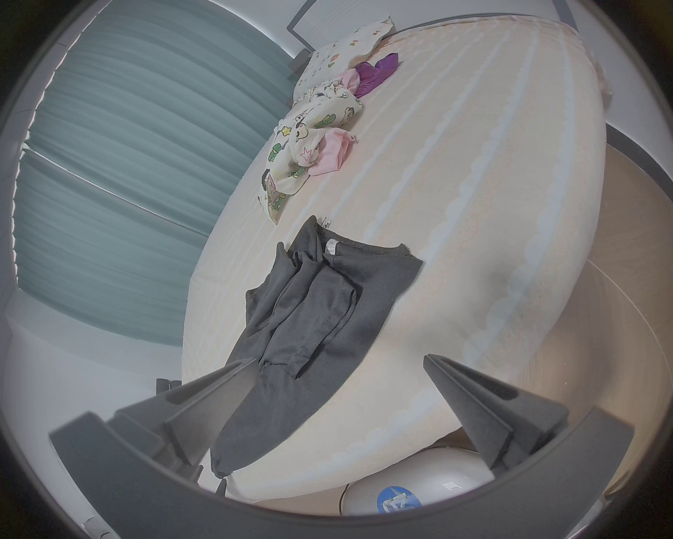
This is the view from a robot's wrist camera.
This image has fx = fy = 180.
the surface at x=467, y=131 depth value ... 15.2 cm.
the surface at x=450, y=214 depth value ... 14.7 cm.
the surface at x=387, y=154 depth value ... 22.9 cm.
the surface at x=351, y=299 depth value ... 17.5 cm.
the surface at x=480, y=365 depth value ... 9.9 cm.
